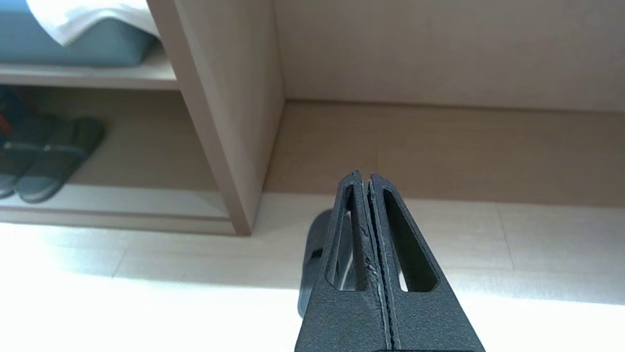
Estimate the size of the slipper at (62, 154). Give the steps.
Physical span ≈ 26.7 cm
Opposite edges: (24, 200), (93, 118)
Apparent span = √((93 − 24)² + (200 − 118)²) = 107 px
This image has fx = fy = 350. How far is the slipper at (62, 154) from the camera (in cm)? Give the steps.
Distance = focal length × physical span / apparent span = 350 × 26.7 / 107 = 87.3 cm
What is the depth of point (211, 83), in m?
0.55
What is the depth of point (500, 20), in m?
0.90
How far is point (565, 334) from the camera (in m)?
0.70
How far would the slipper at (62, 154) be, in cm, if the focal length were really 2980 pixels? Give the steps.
Distance = focal length × physical span / apparent span = 2980 × 26.7 / 107 = 743.6 cm
